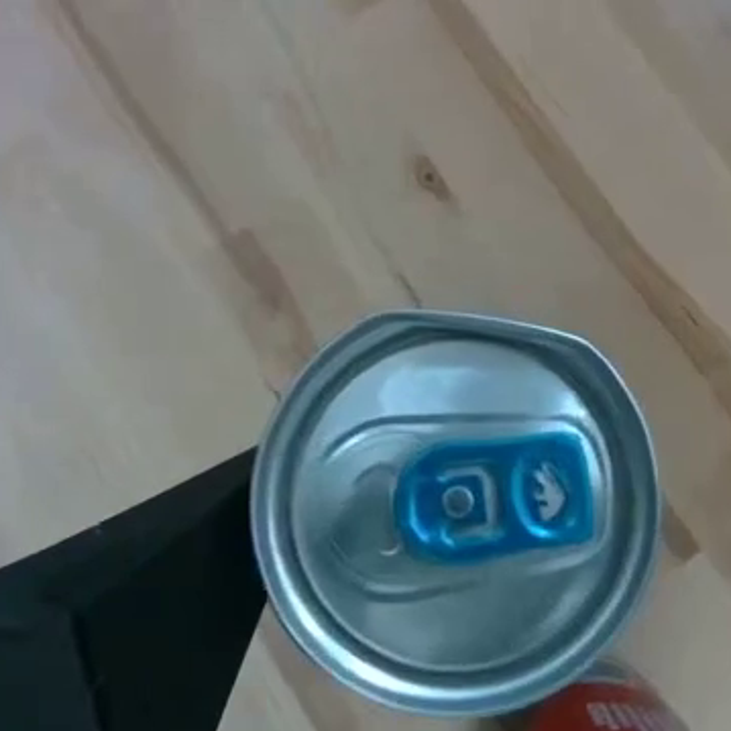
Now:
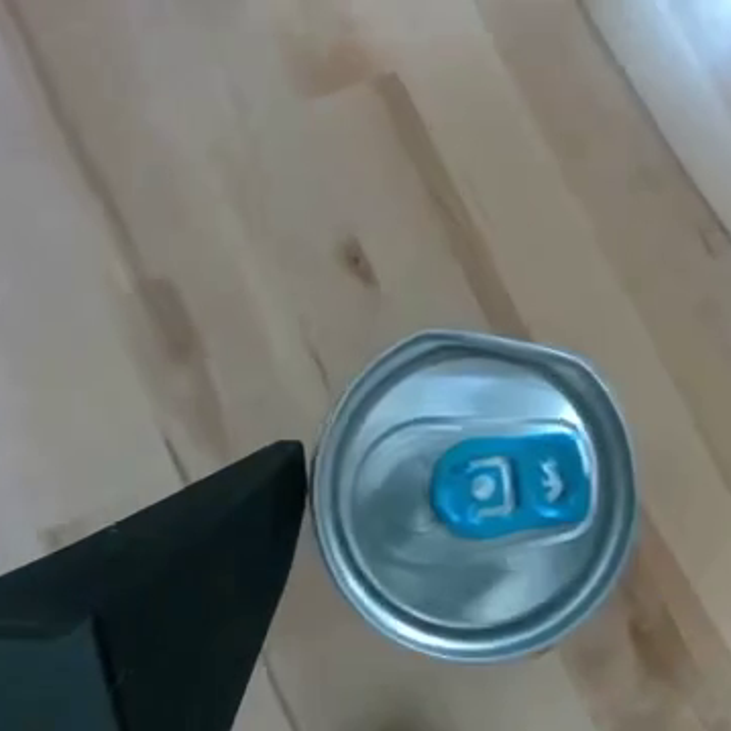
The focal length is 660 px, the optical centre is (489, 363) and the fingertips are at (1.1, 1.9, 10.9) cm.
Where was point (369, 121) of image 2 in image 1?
[418, 28]
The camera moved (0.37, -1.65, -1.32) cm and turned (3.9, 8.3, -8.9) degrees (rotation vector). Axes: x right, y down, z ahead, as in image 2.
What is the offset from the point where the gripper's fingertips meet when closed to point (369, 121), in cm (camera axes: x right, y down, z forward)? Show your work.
Same point in image 1: (418, 28)
Lens distortion: small
Without the rotation = (418, 28) rotated by (-3.9, -8.3, 8.9) degrees = (373, 62)
Shift in y = 62 - 121 = -59 px
Pixels from centre = 62 - 363 = -301 px
Depth = (focal length * move down - pixels from centre * move ahead) / shift = (660 * (-1.65) - (-301) * (-1.32)) / (-59) = (-1089 - 397.32) / (-59) = -1486.32 / (-59) = 25.2 cm
Right of the camera = (x - centre x) * depth / focal length = (369 - 489) * 25.2 / 660 = -4.6 cm
Down from the camera = (y - centre y) * depth / focal length = (121 - 363) * 25.2 / 660 = -9.2 cm
Offset = (right, down, depth) - fingertips = (-4.6, -9.2, 25.2) - (1.1, 1.9, 10.9) = (-5.7, -11.1, 14.3) cm
Would the fingertips close on that exact spot? no
